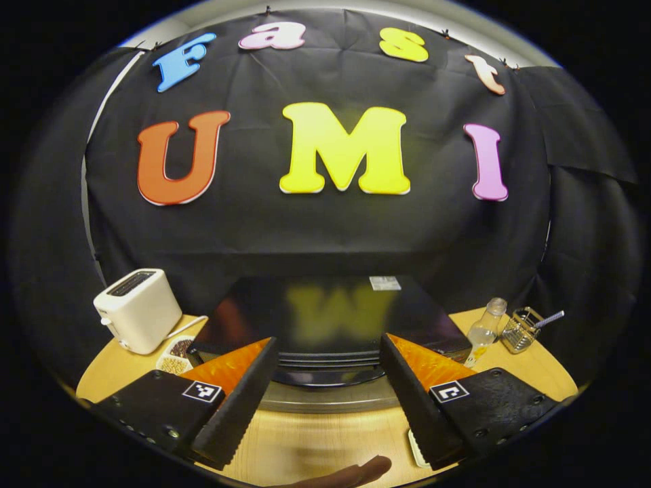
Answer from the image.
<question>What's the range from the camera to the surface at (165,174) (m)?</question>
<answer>0.444 metres.</answer>
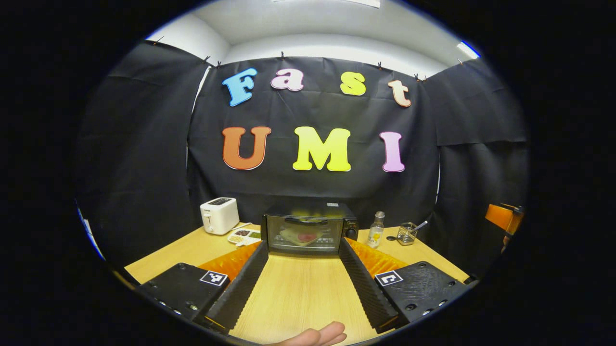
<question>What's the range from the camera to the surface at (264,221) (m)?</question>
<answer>0.479 metres.</answer>
